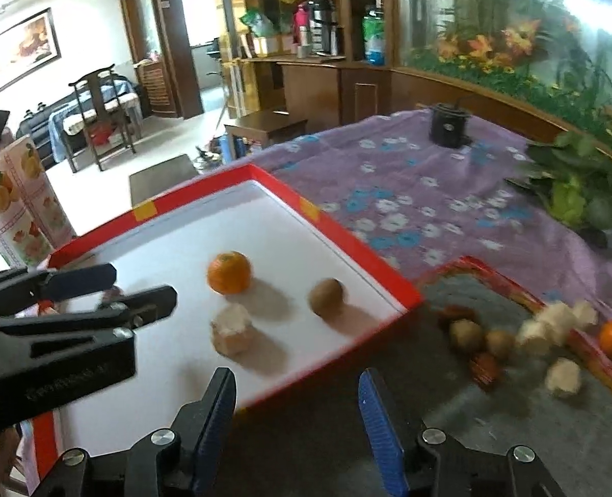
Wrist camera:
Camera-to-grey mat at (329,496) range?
12.0 centimeters.
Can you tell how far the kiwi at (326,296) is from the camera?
19.7 centimeters.
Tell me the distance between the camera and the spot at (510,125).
97.2 centimeters.
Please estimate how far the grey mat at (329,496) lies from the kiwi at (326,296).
12.0 centimeters.
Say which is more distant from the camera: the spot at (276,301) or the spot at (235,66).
The spot at (235,66).
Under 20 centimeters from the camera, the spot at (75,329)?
Yes.
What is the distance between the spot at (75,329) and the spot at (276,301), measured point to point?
14.3 centimeters.
